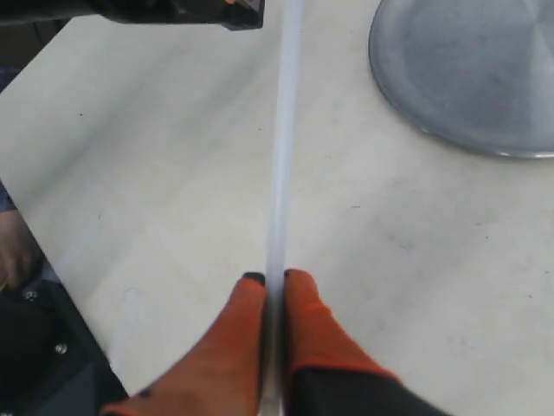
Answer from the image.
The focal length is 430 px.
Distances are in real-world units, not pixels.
**Question:** Can you measure the spot at pixel (212, 300) to the spot at pixel (428, 115)? A rough figure will do.
**Answer:** 23 cm.

**Question:** Are the camera and the plate at pixel (468, 68) less than 20 cm apart? Reply YES or NO. (Use skip if it's out of view.)
**Answer:** NO.

**Question:** What distance is the spot at pixel (467, 302) from the camera at? A rough figure will do.
**Answer:** 27 cm.

